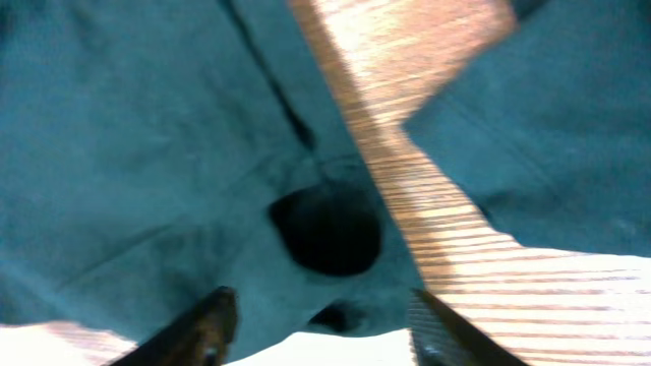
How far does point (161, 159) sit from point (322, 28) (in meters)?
0.12

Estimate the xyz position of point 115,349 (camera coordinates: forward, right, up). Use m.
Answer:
(0.316, -0.200, -0.162)

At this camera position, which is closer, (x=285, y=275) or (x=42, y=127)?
(x=285, y=275)

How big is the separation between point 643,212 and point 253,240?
6.77 inches

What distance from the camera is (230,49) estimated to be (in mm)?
157

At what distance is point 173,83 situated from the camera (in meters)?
0.18

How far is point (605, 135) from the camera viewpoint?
0.11 metres

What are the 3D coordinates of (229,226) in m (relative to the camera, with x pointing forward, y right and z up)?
(0.195, -0.055, -0.026)

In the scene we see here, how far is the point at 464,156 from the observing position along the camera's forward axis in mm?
137

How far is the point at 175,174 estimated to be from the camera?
0.20 m

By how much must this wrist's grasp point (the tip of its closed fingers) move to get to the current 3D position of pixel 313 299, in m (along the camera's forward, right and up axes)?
(0.089, -0.005, -0.031)

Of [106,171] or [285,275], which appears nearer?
[285,275]

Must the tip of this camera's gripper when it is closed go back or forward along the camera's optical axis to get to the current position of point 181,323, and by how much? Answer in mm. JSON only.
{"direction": "back", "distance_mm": 27}

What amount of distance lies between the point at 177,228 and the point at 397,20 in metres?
0.17

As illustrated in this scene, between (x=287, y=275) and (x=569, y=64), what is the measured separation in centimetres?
15.7

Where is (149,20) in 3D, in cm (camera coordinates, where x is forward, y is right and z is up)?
(16.8, -8.9, 8.3)

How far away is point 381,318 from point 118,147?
189mm

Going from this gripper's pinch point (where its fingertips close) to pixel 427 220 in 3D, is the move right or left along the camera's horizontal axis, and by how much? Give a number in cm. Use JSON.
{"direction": "right", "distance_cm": 5.0}

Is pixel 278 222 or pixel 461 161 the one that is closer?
pixel 461 161

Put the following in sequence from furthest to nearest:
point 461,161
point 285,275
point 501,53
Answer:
point 285,275, point 461,161, point 501,53

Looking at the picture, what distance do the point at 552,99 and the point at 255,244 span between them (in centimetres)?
15.6

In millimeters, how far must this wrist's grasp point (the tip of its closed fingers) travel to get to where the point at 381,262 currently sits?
79

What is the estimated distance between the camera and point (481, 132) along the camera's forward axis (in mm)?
130

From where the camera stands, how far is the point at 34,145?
0.777 ft

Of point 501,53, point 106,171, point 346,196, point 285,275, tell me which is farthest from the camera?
point 106,171

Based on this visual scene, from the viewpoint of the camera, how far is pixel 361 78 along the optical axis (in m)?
0.15

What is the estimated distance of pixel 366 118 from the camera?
0.15 meters
